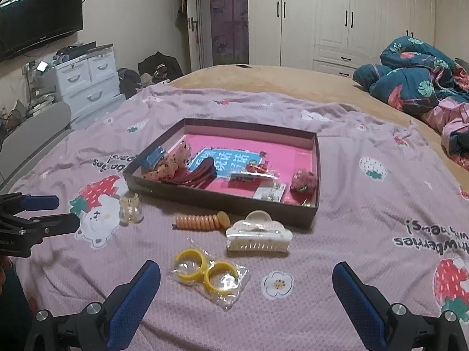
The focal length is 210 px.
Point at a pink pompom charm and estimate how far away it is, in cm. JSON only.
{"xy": [305, 181], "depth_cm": 30.2}
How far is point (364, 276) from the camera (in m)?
0.212
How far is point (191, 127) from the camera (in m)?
0.466
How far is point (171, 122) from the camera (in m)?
0.506
